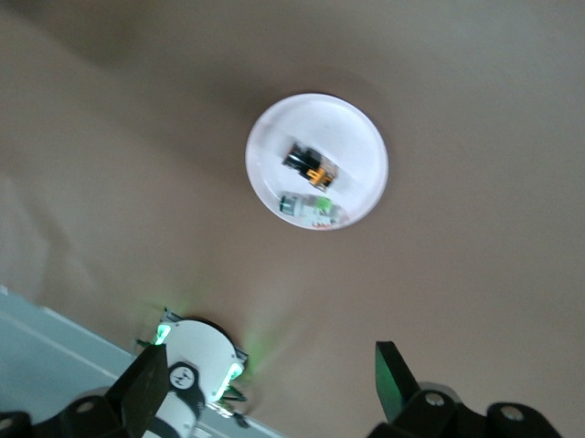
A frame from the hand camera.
From the lens, the spot at pixel x=82, y=294 is about 29.0 inches away.
In the real scene, the switch at x=309, y=165 and the spot at pixel x=310, y=74 are separated by 4.3 inches, point to point.
The switch at x=309, y=165 lies at roughly 17.6 inches from the camera.
The picture puts the spot at pixel x=404, y=245 at a depth of 19.9 inches.
The range from the camera to the spot at pixel x=310, y=74 is 16.6 inches.
The spot at pixel x=85, y=337 lies at roughly 31.9 inches from the camera.
